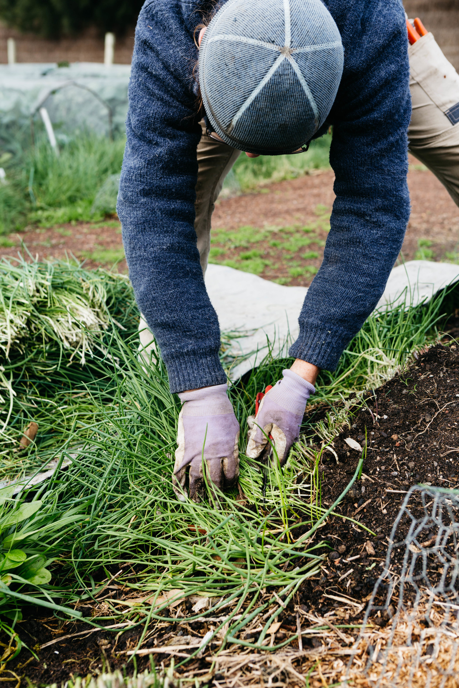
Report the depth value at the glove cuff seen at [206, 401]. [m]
Approx. 1.20 m
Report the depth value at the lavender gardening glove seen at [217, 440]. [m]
Approx. 1.18 m
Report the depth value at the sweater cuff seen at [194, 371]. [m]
Approx. 1.19 m
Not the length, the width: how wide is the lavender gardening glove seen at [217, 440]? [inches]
Approx. 4 in
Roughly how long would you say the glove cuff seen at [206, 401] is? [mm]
Approx. 83 mm
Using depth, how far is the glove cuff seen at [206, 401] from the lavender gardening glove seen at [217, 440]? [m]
Approx. 0.07 m
